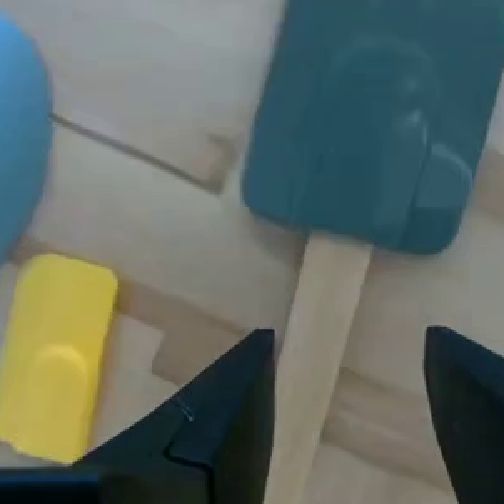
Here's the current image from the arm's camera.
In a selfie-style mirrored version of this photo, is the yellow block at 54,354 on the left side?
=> no
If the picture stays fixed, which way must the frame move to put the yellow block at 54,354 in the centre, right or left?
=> left
